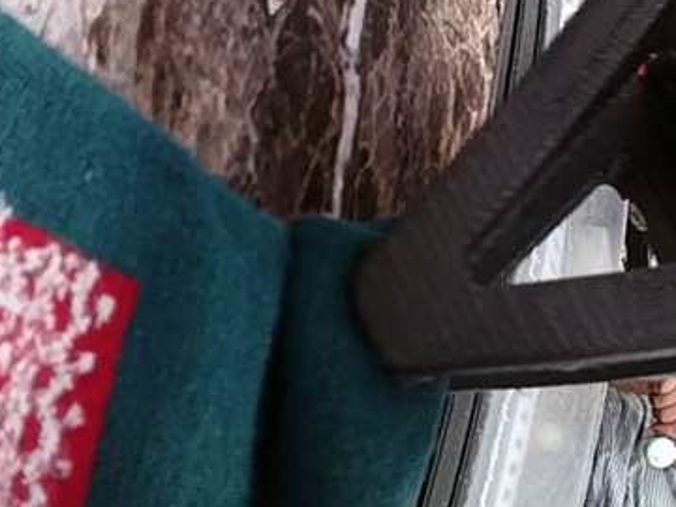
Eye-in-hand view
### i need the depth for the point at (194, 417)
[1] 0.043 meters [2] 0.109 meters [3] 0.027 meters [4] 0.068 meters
[4] 0.068 meters

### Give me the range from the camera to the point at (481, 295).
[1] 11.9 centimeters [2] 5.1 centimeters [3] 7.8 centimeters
[3] 7.8 centimeters

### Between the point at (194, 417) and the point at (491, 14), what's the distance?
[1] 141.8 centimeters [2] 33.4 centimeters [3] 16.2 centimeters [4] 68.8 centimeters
[3] 16.2 centimeters

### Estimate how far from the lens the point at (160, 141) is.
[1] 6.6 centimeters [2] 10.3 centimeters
[1] 6.6 centimeters

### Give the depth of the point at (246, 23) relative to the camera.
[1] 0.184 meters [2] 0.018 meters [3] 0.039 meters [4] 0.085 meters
[4] 0.085 meters

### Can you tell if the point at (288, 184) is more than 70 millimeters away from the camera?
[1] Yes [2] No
[1] Yes

